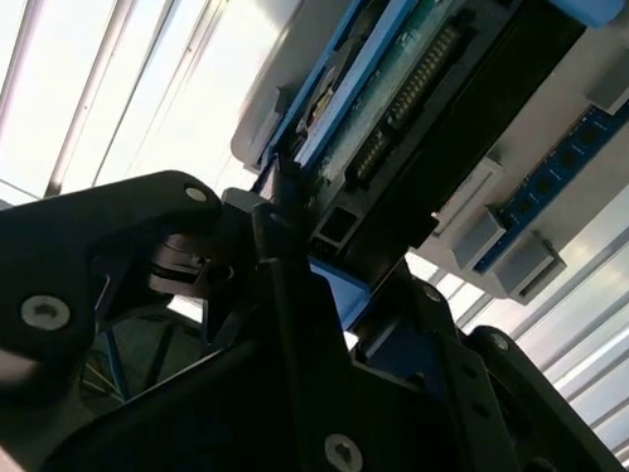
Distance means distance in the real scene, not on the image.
The vector from point x=145, y=229 to point x=47, y=165 has a length of 10 inches.
From the look of it, point x=145, y=229 is 4 inches from the camera.
The camera is separated from point x=533, y=183 by 11 inches.
Point x=533, y=201 lies at a distance from point x=432, y=362 of about 8 inches.
